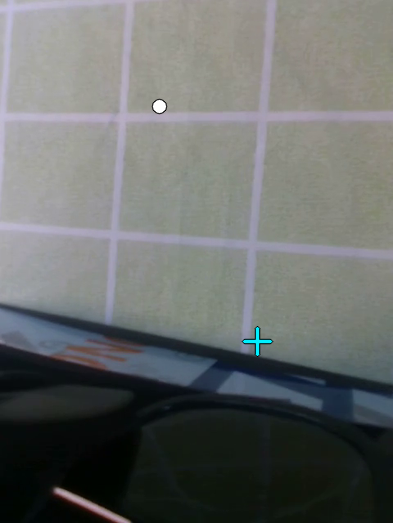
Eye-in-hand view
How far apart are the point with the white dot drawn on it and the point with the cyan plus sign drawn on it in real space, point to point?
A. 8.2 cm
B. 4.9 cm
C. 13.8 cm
A
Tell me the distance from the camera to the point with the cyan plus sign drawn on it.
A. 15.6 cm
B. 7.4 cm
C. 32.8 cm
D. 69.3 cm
A
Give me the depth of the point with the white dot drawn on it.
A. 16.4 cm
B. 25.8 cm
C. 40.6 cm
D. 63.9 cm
A
